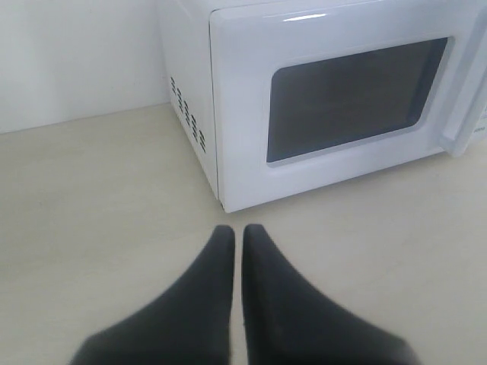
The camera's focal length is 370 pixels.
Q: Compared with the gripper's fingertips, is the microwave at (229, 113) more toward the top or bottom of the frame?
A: Top.
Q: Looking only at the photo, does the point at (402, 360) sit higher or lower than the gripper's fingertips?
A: Lower.
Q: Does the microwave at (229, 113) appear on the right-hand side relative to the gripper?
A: No.
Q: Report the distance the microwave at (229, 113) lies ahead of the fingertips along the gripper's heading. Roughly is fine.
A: Around 25 cm.
